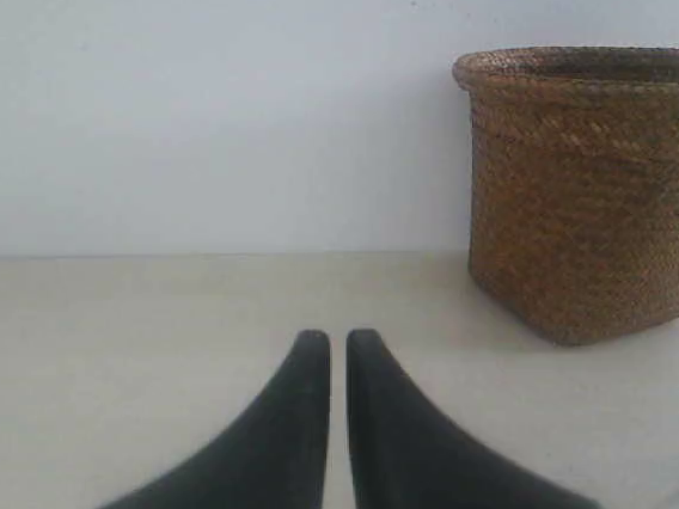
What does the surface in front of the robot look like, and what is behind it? It is a plain, pale beige surface with a whitish wall behind it.
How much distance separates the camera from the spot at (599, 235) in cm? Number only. 46.7
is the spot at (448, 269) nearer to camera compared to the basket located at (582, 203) no
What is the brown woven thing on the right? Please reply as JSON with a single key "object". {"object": "basket"}
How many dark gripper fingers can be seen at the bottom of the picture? Two fingers
